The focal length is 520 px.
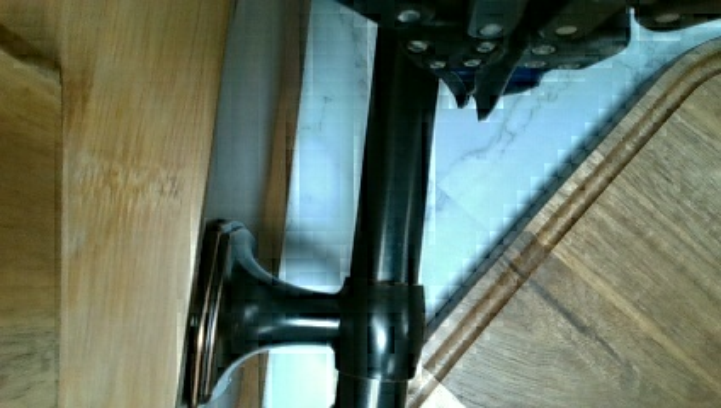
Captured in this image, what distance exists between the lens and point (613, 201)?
9.00 inches

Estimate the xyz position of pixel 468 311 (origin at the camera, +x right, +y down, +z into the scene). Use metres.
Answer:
(0.043, 0.048, 0.224)

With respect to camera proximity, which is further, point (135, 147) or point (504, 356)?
point (504, 356)

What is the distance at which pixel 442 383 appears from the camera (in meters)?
0.22

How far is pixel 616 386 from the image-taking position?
221 millimetres

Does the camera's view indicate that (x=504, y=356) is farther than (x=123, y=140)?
Yes

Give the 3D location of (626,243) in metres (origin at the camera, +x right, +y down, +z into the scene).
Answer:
(0.111, 0.020, 0.227)

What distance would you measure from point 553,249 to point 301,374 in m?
0.12

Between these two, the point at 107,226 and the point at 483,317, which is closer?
the point at 107,226

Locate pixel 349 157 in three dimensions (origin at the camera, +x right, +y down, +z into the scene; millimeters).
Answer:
(-9, -19, 235)

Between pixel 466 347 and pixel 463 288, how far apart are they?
2.5 cm

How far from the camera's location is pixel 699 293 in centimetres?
22.6

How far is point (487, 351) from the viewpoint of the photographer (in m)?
0.22

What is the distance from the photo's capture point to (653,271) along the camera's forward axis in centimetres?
22.6

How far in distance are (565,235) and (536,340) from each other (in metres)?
0.05

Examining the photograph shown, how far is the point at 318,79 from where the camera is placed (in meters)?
0.24

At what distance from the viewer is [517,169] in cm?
23.5

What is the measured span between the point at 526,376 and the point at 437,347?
39mm

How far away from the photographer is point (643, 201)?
0.23m

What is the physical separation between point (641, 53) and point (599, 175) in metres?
0.06

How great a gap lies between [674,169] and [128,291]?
8.72 inches
